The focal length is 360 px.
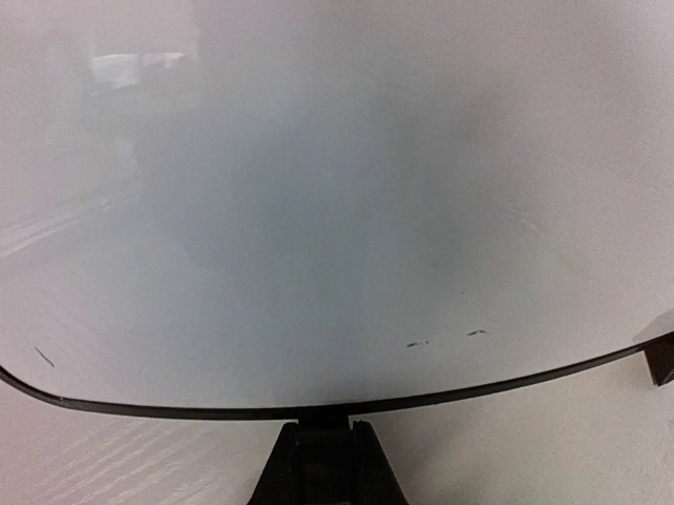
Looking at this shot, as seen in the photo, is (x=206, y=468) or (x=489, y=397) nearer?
(x=206, y=468)

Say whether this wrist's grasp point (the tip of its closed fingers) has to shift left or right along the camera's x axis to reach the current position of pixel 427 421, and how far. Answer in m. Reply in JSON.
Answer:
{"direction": "right", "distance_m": 0.031}

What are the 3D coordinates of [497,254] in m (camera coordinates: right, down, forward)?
(0.060, 0.000, 0.119)

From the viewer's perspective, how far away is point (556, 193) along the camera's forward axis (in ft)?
0.402

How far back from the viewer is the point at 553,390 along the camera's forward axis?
12.6 cm

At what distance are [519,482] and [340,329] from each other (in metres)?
0.091

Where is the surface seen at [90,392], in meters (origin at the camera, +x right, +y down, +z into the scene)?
(-0.078, 0.046, 0.095)

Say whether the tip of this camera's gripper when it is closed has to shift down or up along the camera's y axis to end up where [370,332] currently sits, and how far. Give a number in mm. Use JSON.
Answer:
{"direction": "up", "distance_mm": 26}

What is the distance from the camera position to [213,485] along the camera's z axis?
0.087m

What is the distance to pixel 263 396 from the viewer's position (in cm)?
10.5

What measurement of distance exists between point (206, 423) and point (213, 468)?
0.59 inches

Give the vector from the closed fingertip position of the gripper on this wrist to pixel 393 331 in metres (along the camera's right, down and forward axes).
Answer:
(0.018, -0.026, 0.019)

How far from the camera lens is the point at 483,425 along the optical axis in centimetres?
11.5

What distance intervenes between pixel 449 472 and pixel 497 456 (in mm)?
22

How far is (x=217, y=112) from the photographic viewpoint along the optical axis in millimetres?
95

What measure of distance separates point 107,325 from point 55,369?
2.9cm

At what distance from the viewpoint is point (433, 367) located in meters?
0.117

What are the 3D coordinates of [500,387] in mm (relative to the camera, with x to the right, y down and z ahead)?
(67, 53, 125)

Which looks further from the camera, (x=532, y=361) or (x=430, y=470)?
(x=532, y=361)

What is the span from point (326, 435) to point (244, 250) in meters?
0.055

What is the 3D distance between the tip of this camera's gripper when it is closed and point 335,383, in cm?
1.9

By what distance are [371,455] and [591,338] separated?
126 mm

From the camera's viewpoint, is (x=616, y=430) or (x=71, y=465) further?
(x=616, y=430)

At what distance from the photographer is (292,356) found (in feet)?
0.349

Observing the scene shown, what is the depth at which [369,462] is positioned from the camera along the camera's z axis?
7.4 cm
